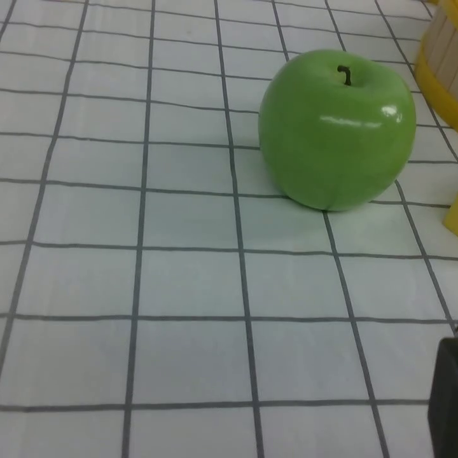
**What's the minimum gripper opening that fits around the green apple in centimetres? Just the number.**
8

